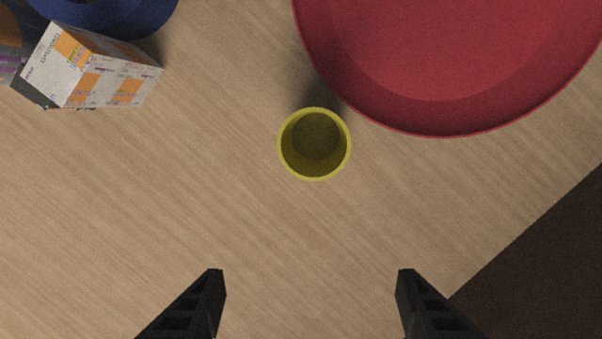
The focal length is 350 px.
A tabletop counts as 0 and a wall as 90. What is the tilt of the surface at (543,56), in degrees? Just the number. 24
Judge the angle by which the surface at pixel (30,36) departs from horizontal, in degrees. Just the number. 90
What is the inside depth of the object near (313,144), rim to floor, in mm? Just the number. 62
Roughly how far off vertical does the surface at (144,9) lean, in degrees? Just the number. 0
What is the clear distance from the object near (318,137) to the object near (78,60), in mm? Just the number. 118
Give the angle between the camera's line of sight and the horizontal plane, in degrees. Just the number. 79
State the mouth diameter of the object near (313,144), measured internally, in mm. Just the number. 46
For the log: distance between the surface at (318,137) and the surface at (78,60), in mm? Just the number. 180
